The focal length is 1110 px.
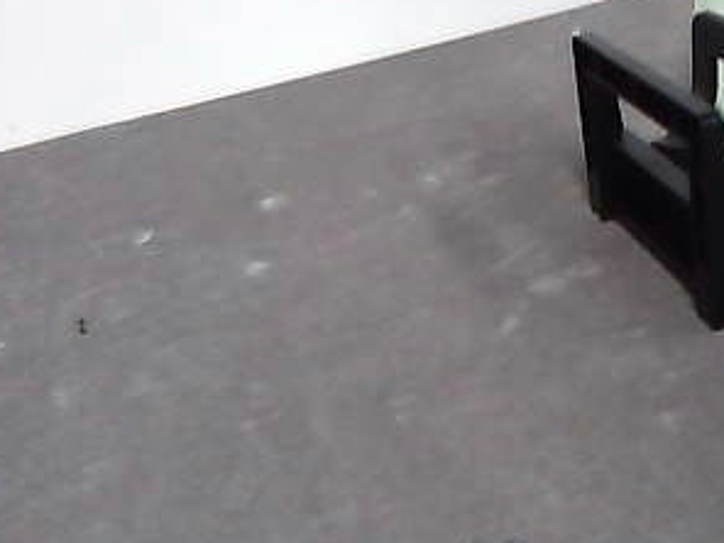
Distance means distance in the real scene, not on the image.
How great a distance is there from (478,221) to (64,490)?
0.215 m

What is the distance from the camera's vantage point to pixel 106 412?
16.62 inches

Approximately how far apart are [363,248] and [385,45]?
290 millimetres

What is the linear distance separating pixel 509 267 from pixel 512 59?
0.271m

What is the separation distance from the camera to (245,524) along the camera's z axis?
344 mm

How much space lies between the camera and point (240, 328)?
45.7 cm

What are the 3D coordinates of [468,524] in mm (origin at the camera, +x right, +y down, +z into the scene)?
(31, 74, 319)

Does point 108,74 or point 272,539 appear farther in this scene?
point 108,74

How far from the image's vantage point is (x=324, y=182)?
579 mm

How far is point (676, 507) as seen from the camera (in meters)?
0.304

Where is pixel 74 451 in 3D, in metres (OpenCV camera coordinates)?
(-0.100, 0.064, 0.403)

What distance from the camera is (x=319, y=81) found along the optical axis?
73.0 centimetres

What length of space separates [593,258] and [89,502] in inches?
8.40

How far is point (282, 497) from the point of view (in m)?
0.352

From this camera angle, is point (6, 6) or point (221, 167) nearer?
point (221, 167)

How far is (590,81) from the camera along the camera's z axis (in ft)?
1.474

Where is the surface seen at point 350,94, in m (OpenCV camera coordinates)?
(-0.006, -0.108, 0.697)

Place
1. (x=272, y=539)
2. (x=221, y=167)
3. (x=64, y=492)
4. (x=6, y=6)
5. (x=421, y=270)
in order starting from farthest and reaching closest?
(x=6, y=6), (x=221, y=167), (x=421, y=270), (x=64, y=492), (x=272, y=539)

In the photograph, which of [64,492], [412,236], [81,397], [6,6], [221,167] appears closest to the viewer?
[64,492]

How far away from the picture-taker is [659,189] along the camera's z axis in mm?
412

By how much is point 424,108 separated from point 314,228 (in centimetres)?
14.7

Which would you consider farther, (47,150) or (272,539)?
(47,150)

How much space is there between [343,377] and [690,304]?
13.1 cm
